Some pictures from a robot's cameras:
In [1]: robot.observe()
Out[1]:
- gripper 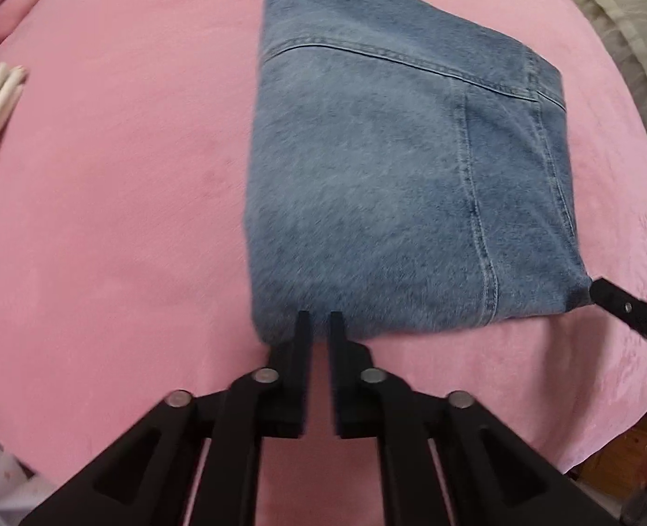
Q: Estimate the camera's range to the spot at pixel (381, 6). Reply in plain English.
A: From where the picture was taken, the spot at pixel (381, 6) is about 0.176 m away.
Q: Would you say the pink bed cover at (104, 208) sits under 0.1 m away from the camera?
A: Nope.
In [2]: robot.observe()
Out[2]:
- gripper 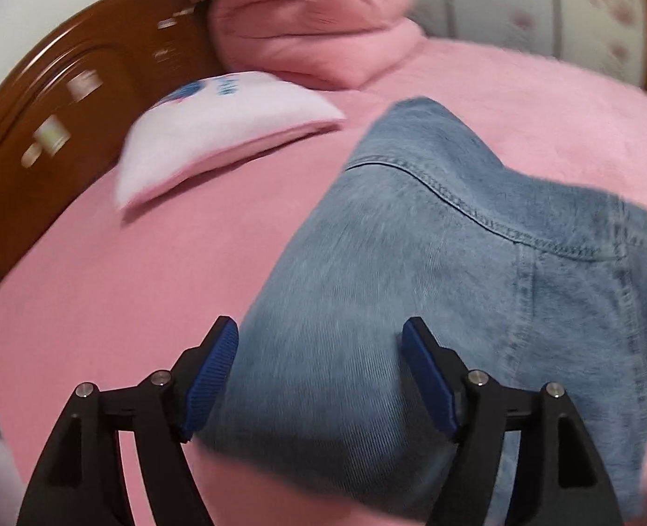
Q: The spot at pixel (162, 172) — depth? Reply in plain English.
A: The distance between the camera and the spot at pixel (162, 172) comes out to 0.407 m.
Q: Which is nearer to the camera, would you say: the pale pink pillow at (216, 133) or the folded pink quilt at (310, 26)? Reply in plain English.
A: When the pale pink pillow at (216, 133) and the folded pink quilt at (310, 26) are compared by distance to the camera, the closer is the pale pink pillow.
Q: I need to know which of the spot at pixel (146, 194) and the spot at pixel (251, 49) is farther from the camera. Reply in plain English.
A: Checking the spot at pixel (146, 194) against the spot at pixel (251, 49), the farther from the camera turns out to be the spot at pixel (251, 49).
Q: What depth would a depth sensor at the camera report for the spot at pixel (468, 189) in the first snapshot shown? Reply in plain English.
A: Looking through the camera, the spot at pixel (468, 189) in the first snapshot shown is about 0.189 m away.
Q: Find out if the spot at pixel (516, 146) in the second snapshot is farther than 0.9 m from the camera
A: Nope.
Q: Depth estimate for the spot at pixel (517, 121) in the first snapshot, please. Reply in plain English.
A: The distance between the camera and the spot at pixel (517, 121) in the first snapshot comes out to 0.182 m.
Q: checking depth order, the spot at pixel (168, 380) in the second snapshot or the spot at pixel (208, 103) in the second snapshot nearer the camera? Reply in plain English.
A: Looking at the spot at pixel (168, 380) in the second snapshot and the spot at pixel (208, 103) in the second snapshot, the camera sits closer to the spot at pixel (168, 380) in the second snapshot.
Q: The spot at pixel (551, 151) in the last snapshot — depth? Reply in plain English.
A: The spot at pixel (551, 151) in the last snapshot sits 0.380 m from the camera.
